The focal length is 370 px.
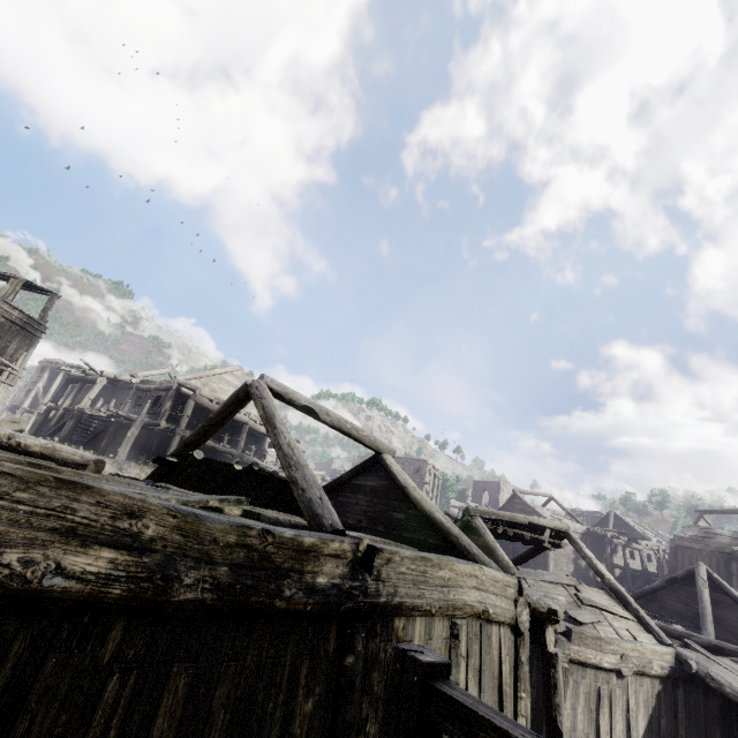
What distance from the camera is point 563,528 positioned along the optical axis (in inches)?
659

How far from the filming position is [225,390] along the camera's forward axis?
89.0 feet

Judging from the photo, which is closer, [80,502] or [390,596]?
[80,502]

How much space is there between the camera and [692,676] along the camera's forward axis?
473 inches

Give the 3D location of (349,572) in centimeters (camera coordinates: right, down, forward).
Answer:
(-24, 257, 466)

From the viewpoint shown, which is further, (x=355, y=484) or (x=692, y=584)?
(x=692, y=584)

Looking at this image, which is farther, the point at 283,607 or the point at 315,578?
the point at 315,578

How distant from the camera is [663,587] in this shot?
20.6 meters

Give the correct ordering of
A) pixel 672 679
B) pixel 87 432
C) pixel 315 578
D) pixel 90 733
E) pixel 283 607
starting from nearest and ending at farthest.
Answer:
pixel 90 733 < pixel 283 607 < pixel 315 578 < pixel 672 679 < pixel 87 432

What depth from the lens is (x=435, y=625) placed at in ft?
18.4

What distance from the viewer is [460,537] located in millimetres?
8562

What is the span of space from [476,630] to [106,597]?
19.5ft

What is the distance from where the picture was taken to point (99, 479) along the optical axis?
16.4ft

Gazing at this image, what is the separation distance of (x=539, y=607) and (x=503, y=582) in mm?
1530

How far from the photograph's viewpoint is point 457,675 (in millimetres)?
5629

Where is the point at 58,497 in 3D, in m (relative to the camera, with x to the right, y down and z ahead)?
(-2.36, 0.97, 2.80)

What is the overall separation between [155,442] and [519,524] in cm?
2022

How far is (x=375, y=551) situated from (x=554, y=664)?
6.62m

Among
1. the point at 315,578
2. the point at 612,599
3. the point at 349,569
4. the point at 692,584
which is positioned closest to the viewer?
the point at 315,578

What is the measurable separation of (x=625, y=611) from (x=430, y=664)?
15.8 m

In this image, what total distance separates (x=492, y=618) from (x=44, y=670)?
257 inches

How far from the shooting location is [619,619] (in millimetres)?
12812

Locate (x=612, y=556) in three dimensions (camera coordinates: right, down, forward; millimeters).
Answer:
(25302, 19440, 38281)
